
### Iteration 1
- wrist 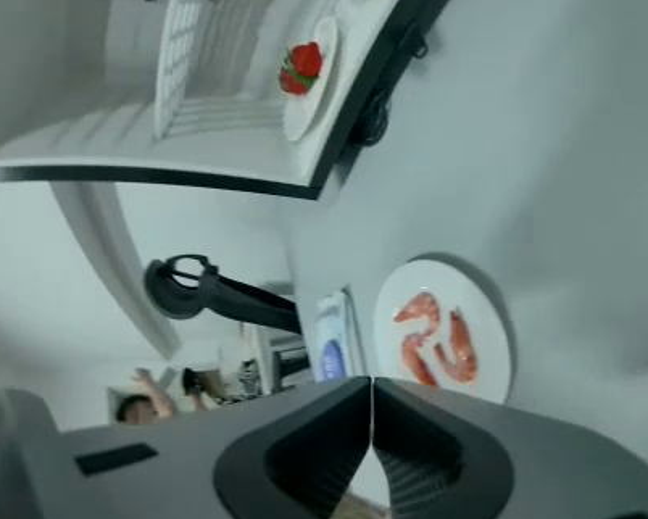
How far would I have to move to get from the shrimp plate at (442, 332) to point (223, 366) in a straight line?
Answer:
Around 1576 mm.

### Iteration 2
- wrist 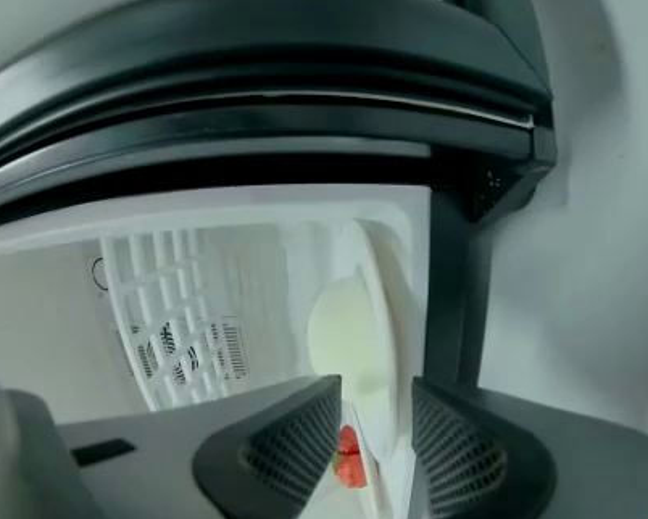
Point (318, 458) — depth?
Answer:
Estimated at 89 mm.

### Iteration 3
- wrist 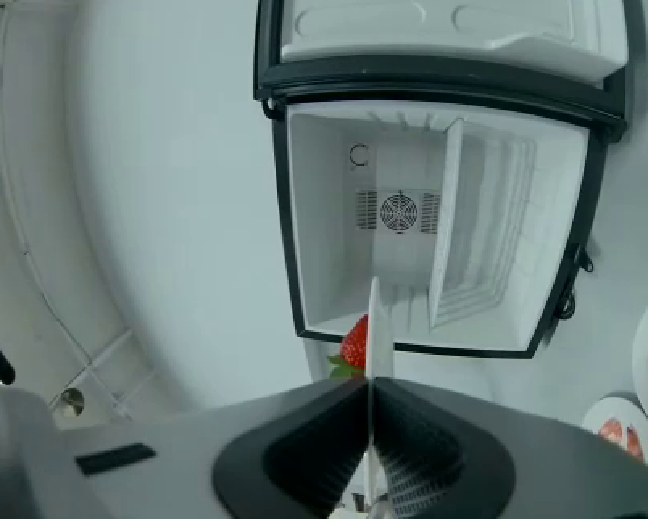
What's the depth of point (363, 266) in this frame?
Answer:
It's 602 mm away.
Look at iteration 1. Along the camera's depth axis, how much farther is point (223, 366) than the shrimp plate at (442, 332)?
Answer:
Around 1259 mm, I think.
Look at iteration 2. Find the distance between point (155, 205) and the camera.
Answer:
Roughly 94 mm.
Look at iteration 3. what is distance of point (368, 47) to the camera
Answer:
Around 207 mm.
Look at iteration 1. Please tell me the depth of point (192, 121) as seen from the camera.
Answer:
287 mm from the camera.
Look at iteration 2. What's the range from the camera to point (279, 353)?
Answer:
Depth: 334 mm.
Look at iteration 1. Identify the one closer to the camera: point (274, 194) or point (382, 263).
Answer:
Point (382, 263) is closer.
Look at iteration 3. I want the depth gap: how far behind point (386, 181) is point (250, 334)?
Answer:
Looks like 704 mm.
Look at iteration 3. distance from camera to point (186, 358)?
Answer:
Its depth is about 1581 mm.
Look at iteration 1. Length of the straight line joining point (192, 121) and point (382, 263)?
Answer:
It's about 303 mm.
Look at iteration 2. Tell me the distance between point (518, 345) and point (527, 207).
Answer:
Best guess: 74 mm.
